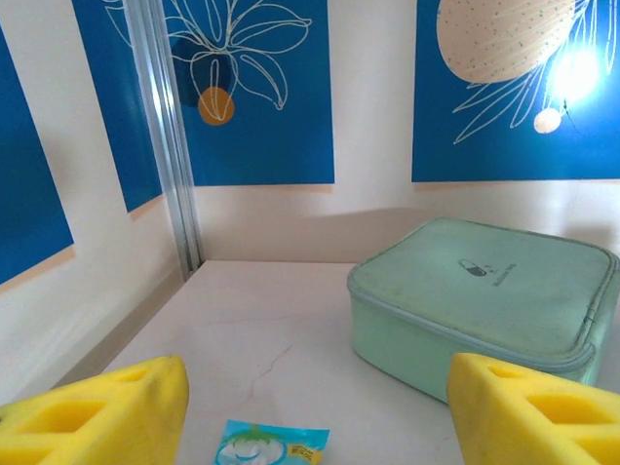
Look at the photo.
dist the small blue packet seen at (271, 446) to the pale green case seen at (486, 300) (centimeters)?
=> around 23.3 cm
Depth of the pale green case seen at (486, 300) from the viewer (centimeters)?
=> around 36.2 cm
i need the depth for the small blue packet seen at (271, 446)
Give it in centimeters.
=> around 31.2 cm
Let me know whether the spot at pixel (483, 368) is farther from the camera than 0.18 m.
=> no
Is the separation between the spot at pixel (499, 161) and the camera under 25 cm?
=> no
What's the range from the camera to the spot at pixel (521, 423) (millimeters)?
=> around 62 mm
